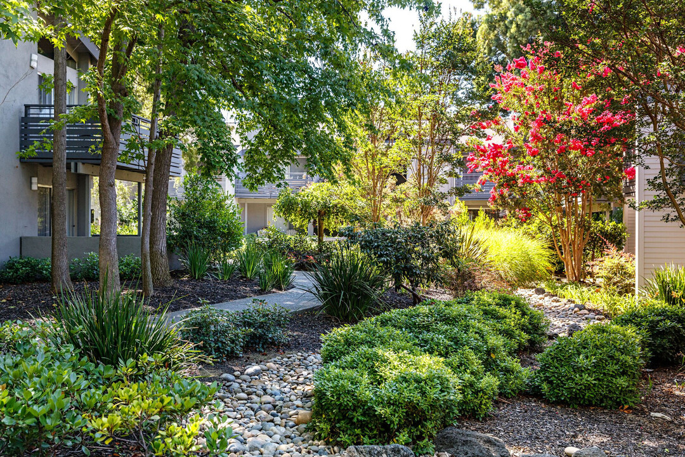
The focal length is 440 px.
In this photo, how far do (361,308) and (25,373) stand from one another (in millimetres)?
4262

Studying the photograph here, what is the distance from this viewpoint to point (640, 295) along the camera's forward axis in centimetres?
786

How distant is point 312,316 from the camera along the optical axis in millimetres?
6328

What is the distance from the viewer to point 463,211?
13.1 metres

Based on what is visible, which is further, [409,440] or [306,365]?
[306,365]

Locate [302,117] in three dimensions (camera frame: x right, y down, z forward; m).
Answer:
(-0.68, -1.88, 7.45)

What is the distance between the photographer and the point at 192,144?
21.1ft

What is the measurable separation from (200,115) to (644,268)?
8.26 m

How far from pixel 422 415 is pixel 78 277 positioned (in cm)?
900

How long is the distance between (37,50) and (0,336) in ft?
34.1

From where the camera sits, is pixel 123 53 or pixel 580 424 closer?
pixel 580 424

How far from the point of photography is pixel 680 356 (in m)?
5.06

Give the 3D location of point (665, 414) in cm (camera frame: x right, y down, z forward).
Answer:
(270, 155, 366)

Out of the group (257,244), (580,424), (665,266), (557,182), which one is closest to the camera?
(580,424)

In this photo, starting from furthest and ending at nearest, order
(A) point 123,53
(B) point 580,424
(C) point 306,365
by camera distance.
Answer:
1. (A) point 123,53
2. (C) point 306,365
3. (B) point 580,424

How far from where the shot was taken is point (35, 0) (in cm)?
563

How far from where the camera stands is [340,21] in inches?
279

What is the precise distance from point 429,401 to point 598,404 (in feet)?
6.07

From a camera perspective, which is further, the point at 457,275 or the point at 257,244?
the point at 257,244

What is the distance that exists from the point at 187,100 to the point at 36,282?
6477 millimetres

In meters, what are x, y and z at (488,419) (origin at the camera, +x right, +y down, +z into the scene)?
(1.16, 1.51, 3.47)

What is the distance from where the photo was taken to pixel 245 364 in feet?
14.6

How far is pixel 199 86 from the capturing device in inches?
238
